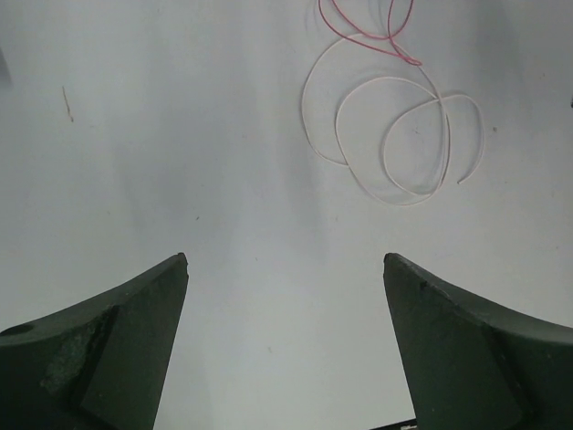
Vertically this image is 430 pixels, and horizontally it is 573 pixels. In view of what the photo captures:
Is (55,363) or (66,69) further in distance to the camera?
(66,69)

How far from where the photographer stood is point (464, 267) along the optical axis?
0.313 metres

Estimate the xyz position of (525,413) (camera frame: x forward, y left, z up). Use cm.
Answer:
(6.4, -4.3, -3.6)

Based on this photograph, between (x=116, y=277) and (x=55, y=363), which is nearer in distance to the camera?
(x=55, y=363)

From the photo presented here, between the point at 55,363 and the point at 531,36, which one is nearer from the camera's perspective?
the point at 55,363

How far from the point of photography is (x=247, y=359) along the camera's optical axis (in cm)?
29.9

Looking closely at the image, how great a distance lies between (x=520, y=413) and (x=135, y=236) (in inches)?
10.46

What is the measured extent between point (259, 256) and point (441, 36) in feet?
0.757

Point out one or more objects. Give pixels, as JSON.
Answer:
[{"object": "red cable", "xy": [382, 37]}, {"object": "pale cable", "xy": [395, 131]}]

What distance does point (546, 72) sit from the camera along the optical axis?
11.80 inches

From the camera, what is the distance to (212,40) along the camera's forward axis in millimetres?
265

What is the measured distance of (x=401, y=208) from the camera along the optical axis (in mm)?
299

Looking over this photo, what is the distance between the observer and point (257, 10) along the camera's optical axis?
26.6cm

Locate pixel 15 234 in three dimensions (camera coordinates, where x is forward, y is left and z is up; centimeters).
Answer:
(26.5, 20.2, -1.4)

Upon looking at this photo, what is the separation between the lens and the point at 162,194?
0.274 meters

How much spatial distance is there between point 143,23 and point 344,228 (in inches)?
8.55

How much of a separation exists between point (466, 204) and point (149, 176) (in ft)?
0.865

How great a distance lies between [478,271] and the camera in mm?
315
